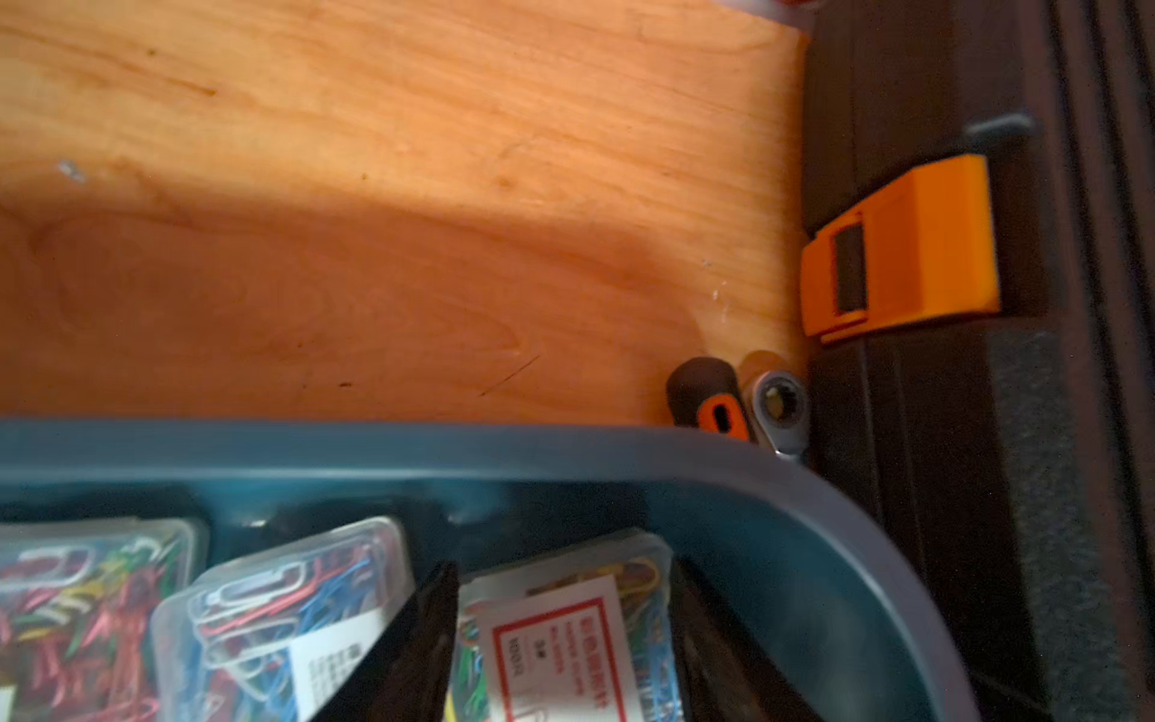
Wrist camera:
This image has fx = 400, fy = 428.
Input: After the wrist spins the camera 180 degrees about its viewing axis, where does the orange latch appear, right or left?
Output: left
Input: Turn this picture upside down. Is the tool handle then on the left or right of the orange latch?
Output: right
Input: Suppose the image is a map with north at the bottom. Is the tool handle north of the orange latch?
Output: yes
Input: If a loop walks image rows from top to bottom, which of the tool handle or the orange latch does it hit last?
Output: the tool handle
